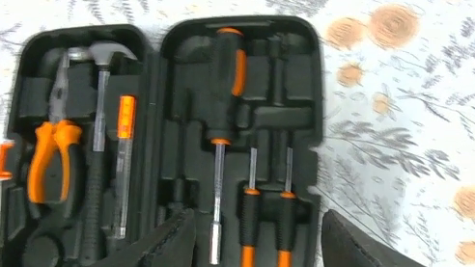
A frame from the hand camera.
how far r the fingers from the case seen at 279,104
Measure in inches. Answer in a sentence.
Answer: The case seen at 279,104 is located 7.4 inches from the end effector's fingertips.
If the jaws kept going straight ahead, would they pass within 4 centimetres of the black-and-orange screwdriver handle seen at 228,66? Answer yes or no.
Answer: no
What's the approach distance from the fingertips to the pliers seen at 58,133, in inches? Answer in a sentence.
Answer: The remaining forward travel before the fingers are even with the pliers seen at 58,133 is 6.8 inches.
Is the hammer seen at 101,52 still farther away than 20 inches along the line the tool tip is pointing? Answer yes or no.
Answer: no
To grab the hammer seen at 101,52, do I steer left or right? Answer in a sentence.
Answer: Relative to my fingers, the hammer seen at 101,52 is on my left.
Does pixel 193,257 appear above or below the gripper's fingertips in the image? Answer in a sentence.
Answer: Pixel 193,257 appears below the gripper's fingertips in the image.
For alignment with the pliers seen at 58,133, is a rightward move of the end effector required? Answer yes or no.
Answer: no
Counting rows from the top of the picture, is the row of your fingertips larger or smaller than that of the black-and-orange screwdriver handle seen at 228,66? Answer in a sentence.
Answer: The row number is larger for the fingertips.
